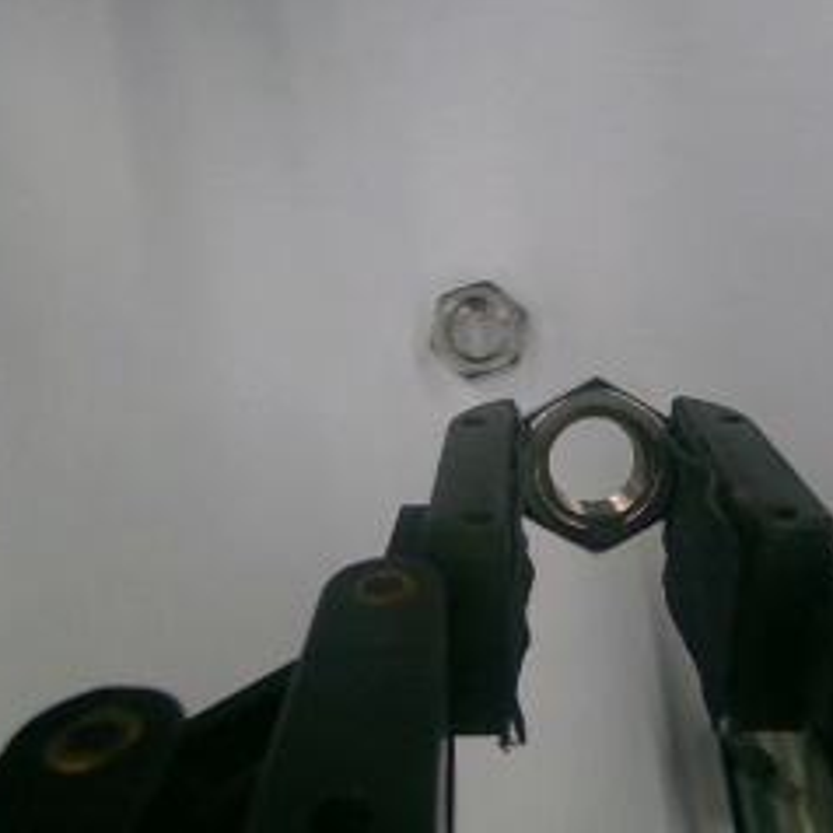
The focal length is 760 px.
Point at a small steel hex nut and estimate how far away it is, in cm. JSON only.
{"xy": [481, 334], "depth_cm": 18.0}
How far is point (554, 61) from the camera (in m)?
0.184
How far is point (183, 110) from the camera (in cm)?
18.0
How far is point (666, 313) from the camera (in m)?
0.184
